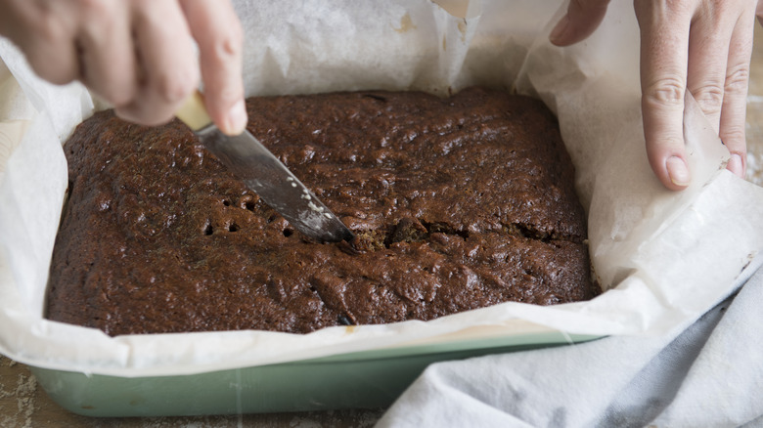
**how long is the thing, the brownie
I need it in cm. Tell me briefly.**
Best guess, 24.3 centimetres.

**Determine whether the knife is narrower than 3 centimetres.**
Yes

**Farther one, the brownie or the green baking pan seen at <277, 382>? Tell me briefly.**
My answer is the brownie.

